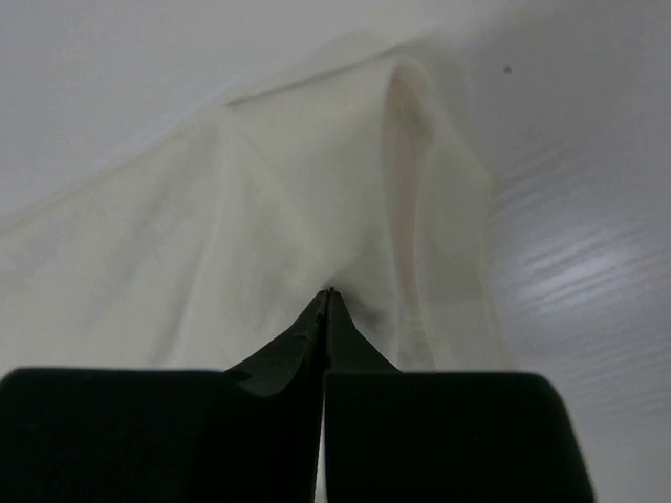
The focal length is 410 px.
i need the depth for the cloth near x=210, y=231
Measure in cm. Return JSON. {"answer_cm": 15.0}
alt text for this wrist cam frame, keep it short Black gripper over crumpled cream fabric
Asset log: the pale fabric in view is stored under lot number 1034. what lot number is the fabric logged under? The fabric is logged under lot number 1034.
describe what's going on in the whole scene A black two-fingered gripper comes in from the bottom edge, over a piece of folded, cream-coloured fabric. The fabric lies on a pale, slightly shiny surface with a soft light reflection on the right and a small dark speck near the top right. The image is dim and a bit soft.
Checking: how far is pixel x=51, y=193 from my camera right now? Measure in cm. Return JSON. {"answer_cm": 15.2}
